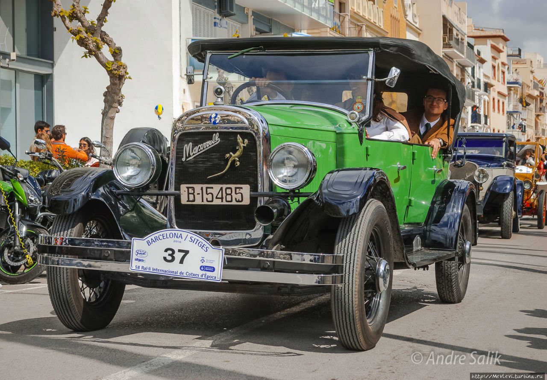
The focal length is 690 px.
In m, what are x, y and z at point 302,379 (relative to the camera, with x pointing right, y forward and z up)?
(0.15, 3.71, -1.01)

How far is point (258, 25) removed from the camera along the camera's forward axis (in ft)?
85.6

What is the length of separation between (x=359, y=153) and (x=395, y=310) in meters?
1.48

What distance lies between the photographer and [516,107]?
258 ft

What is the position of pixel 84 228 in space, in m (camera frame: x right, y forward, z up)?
(-1.30, 4.77, -0.26)

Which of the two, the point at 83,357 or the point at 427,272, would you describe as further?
the point at 427,272

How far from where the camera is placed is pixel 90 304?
194 inches

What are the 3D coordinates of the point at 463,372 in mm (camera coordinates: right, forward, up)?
(1074, 3928, -1037)

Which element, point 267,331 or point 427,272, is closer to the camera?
point 267,331

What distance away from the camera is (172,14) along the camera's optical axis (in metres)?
20.1

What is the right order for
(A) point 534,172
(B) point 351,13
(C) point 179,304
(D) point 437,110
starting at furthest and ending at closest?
(B) point 351,13
(A) point 534,172
(D) point 437,110
(C) point 179,304

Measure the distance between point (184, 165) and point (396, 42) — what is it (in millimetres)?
2107

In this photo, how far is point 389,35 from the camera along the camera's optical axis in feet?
134

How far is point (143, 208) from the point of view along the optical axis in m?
4.98

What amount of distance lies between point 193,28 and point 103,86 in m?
3.28

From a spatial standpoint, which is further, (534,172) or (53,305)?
(534,172)

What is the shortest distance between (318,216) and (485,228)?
39.0 ft

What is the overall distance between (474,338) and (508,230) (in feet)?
28.2

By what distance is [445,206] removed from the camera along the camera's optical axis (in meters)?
6.14

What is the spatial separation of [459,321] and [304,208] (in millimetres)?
1925

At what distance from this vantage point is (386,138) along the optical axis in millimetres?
5836

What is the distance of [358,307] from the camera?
4117 mm

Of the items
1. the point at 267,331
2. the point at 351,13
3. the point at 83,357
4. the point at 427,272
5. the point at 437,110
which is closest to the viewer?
the point at 83,357
